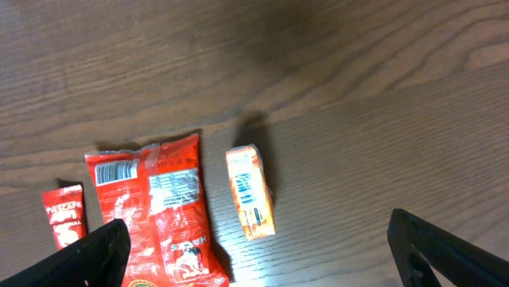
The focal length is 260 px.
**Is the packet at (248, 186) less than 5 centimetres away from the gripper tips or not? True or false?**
false

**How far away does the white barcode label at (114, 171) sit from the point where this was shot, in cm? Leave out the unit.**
24

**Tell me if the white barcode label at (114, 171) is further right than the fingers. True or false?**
false

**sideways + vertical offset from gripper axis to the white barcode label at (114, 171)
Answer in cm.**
left by 13, down by 5

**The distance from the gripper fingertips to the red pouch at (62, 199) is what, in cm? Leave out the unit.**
25

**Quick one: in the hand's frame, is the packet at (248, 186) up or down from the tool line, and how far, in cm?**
down by 5

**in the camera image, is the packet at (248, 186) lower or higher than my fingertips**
higher

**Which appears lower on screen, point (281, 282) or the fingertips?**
point (281, 282)

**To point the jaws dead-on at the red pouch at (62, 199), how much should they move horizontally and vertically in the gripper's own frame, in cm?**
left by 19, down by 9

